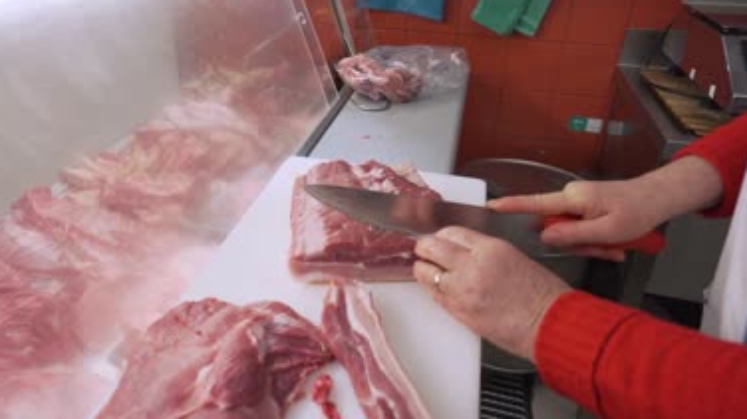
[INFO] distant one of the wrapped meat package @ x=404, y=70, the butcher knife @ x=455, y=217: the wrapped meat package
